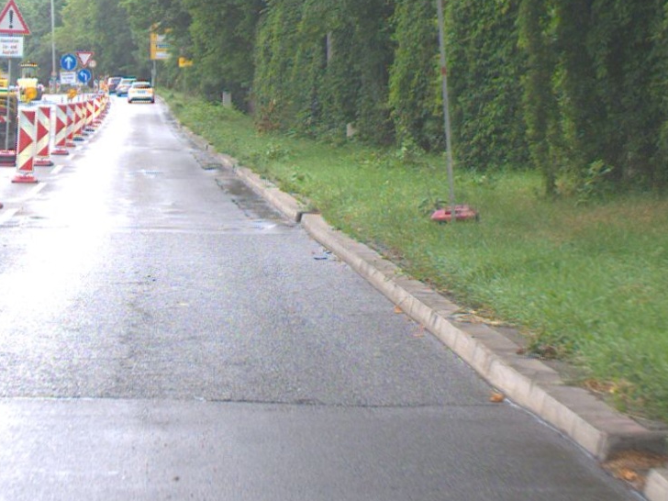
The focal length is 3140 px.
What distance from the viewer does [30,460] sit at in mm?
12833

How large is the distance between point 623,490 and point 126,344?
7261 millimetres

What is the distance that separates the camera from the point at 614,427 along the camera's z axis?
44.3 feet

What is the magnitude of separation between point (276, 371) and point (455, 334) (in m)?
2.94

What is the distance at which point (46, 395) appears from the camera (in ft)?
52.6

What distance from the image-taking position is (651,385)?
46.7 feet

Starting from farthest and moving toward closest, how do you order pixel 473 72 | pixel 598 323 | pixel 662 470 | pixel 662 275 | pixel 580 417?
pixel 473 72 → pixel 662 275 → pixel 598 323 → pixel 580 417 → pixel 662 470

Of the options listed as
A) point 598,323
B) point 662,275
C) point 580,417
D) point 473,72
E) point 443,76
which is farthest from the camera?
point 443,76

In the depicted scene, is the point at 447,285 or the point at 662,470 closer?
the point at 662,470

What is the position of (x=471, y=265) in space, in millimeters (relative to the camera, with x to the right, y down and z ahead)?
(1000, 110, 23020)

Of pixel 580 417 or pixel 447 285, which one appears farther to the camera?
pixel 447 285

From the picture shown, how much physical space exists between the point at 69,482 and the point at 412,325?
9.00 m

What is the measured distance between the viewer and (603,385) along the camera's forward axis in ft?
50.1

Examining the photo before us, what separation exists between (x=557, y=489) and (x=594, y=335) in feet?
16.7

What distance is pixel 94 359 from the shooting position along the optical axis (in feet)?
59.0

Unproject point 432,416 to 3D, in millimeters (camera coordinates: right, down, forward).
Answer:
(468, 781, 15026)

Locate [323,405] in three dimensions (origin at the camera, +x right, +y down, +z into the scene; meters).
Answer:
(-0.05, 0.76, 15.69)

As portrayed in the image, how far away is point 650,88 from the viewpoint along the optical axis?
33.6m

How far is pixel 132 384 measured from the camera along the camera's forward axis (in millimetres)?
16360

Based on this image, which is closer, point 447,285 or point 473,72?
point 447,285

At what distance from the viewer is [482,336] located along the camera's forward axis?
18.9m

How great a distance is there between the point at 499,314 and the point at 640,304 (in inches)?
88.2

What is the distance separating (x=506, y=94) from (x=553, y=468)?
32619mm
